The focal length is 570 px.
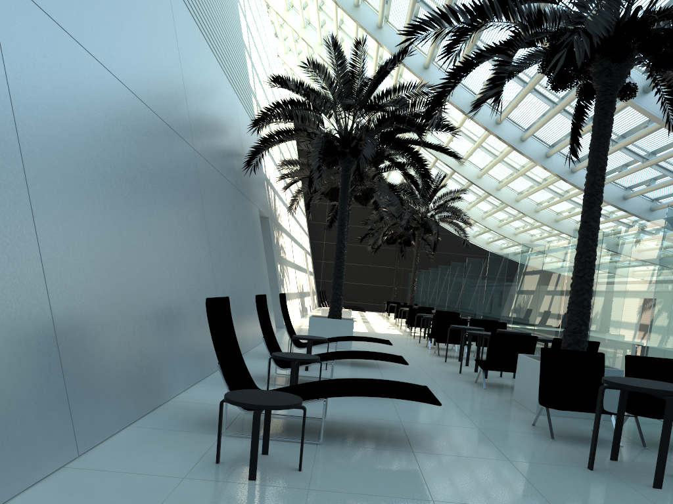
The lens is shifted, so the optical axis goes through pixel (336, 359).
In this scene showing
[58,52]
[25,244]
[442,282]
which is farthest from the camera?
[442,282]

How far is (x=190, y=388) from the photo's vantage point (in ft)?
22.3

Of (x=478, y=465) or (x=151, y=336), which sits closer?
(x=478, y=465)

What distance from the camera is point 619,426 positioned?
16.9ft

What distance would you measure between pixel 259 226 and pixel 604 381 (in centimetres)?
1119

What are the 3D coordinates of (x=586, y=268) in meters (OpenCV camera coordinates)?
(3.19, -1.15, 7.31)

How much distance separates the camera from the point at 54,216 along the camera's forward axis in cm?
408

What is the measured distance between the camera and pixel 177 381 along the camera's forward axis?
21.0 feet

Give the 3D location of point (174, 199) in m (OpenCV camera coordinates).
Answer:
(-2.04, -2.00, 7.20)

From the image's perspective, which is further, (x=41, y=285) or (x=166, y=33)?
(x=166, y=33)

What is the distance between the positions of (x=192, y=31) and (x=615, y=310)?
826 cm

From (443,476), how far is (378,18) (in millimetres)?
17351

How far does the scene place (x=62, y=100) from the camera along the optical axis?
4.45 m

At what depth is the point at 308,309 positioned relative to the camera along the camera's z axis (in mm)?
28130

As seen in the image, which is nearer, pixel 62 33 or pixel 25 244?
pixel 25 244

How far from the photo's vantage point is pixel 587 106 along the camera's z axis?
8613 millimetres

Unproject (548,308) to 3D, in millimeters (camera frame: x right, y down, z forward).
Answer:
(4376, -1028, 11831)

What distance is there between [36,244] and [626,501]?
444cm

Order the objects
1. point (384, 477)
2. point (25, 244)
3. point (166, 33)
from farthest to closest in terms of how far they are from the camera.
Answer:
point (166, 33)
point (384, 477)
point (25, 244)

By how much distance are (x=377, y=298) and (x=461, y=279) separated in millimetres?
16880

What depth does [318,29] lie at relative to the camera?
2246cm

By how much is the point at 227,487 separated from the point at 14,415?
132 centimetres

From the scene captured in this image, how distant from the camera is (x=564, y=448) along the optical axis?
5.47m
